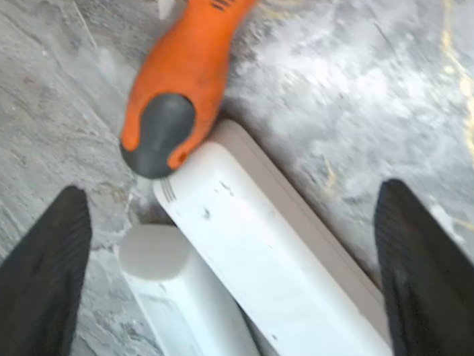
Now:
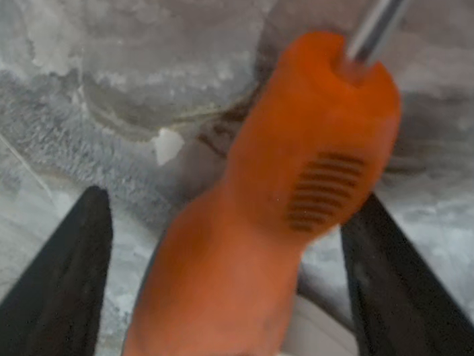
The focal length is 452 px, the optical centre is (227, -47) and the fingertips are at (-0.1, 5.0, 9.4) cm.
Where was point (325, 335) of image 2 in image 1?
[245, 142]
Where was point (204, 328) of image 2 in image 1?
[166, 71]
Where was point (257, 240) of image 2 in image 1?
[189, 17]
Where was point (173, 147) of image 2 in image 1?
[167, 5]
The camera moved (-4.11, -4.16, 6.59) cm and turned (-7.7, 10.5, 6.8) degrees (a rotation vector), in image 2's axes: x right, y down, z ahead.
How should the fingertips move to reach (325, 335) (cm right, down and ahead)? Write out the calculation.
Match in image 1: (245, 142)
Lens distortion: small
Without the rotation = (245, 142) rotated by (7.7, -10.5, -6.8) degrees = (181, 76)
Shift in y = 76 - 335 = -259 px
Pixels from centre = 76 - (-47) = 123 px
Depth = (focal length * move down - pixels from centre * move ahead) / shift = (452 * (-4.16) - 123 * 6.59) / (-259) = (-1880.32 - 810.57) / (-259) = -2690.89 / (-259) = 10.4 cm
Right of the camera ≈ 2.3 cm
Down from the camera ≈ 8.3 cm
Offset = (right, down, depth) - fingertips = (2.3, 8.3, 10.4) - (-0.1, 5.0, 9.4) = (2.4, 3.3, 1.0) cm
Is that point where the fingertips would close? no
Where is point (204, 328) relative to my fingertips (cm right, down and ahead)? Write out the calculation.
Match in image 1: (166, 71)
Lens distortion: small
Without the rotation = (166, 71) rotated by (7.7, -10.5, -6.8) degrees = (93, 23)
Shift in y = 23 - 328 = -305 px
Pixels from centre = 23 - (-47) = 70 px
Depth = (focal length * move down - pixels from centre * move ahead) / shift = (452 * (-4.16) - 70 * 6.59) / (-305) = (-1880.32 - 461.3) / (-305) = -2341.62 / (-305) = 7.7 cm
Right of the camera ≈ -0.4 cm
Down from the camera ≈ 6.0 cm
Offset = (right, down, depth) - fingertips = (-0.4, 6.0, 7.7) - (-0.1, 5.0, 9.4) = (-0.3, 1.0, -1.7) cm
Is that point where the fingertips would close? yes
